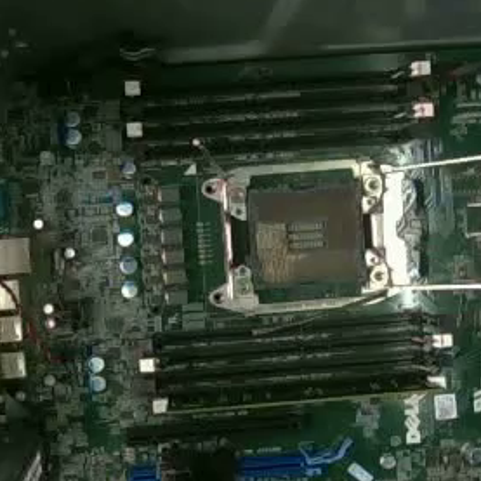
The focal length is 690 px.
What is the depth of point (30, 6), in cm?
24.9
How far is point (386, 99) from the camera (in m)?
0.346
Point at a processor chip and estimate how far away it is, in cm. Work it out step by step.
Location: (306, 231)
Edges: (251, 237), (361, 230)
Size in pixels = sqrt((361 - 251)**2 + (237 - 230)**2) = 110 px
Real size ~ 5.7 cm
Distance from the camera = focal length * real size / size in pixels = 690 * 5.7 / 110 = 35.8 cm
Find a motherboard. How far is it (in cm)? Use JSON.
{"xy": [303, 266], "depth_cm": 35.0}
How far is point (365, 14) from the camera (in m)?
0.298
